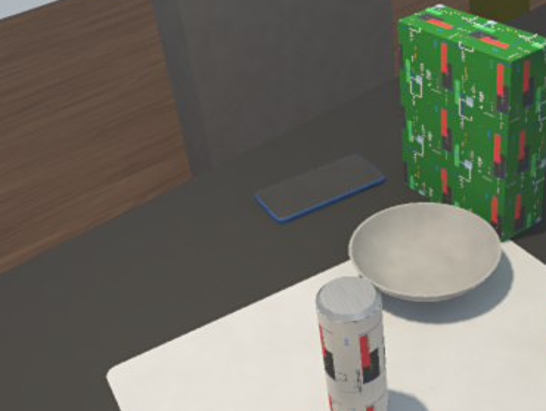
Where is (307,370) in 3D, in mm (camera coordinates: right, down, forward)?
(33, 158, 703)

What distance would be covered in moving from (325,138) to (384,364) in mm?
503

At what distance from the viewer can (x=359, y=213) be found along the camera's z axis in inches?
35.42

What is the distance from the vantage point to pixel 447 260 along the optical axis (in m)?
0.80

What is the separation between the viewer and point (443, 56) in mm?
772

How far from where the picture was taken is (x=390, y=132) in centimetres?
105.1

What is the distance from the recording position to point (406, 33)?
808 mm

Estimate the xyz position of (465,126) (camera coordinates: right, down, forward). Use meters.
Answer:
(0.209, -0.086, 0.787)

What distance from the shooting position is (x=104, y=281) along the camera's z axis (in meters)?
0.86

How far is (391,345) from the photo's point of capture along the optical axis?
714mm

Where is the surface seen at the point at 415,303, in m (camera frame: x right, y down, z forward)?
(0.148, 0.102, 0.757)

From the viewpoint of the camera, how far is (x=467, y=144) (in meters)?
0.80

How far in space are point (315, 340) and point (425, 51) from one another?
0.33 meters

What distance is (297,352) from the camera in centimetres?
72.4
